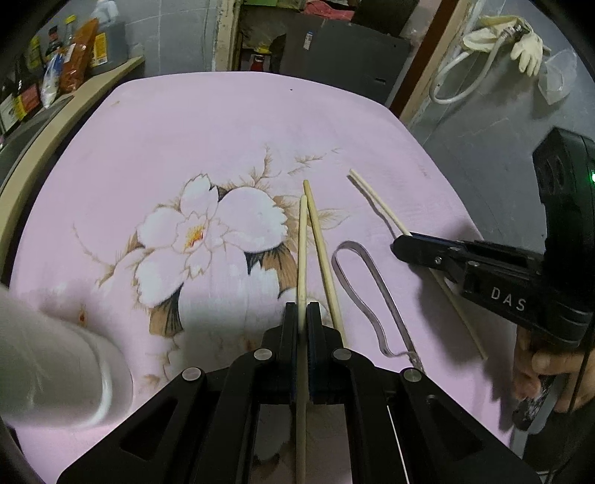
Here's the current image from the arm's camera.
Query: Distance of the pink worktop at pixel [186, 123] from the lens? Tell me briefly.
Result: Roughly 17.8 cm from the viewpoint.
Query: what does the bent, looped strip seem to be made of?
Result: shiny metal
Query: Which of point [122, 213] and point [240, 162] is at the greater distance from the camera? Tell me briefly.
Result: Farther: point [240, 162]
Query: Work out how far point [476, 298] is from the camera's viewpoint. Tell me briefly.
Result: 9.2 cm, roughly.
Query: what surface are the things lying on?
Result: they're on a pale pink surface with a big flower print.
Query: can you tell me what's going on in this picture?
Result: a black gripper reaches over a pink floral surface with some thin sticks and a bent metal strip on it, while a hand holds another black gripper marked das on the right.
